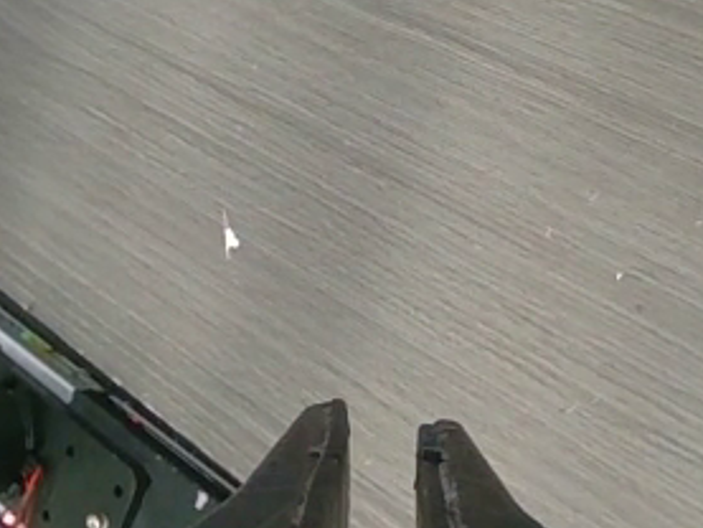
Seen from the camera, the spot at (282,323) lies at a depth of 0.514 m.
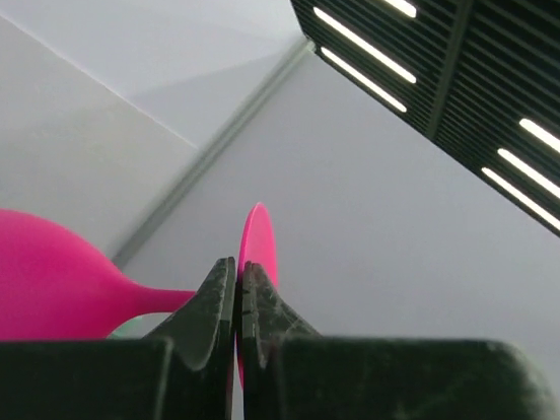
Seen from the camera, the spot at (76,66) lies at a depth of 0.618 m.
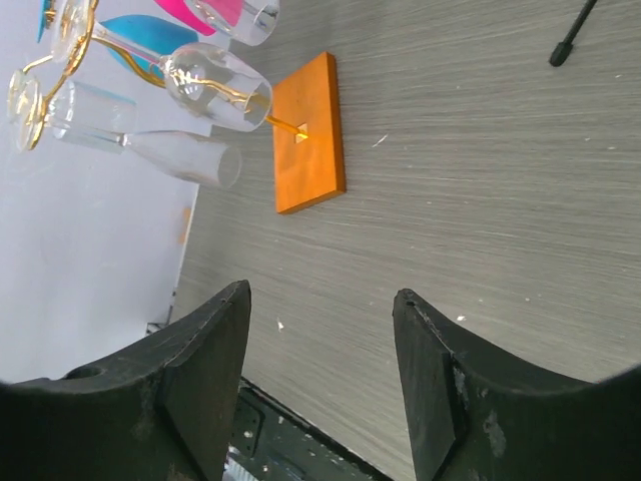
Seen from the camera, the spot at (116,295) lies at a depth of 0.858 m.
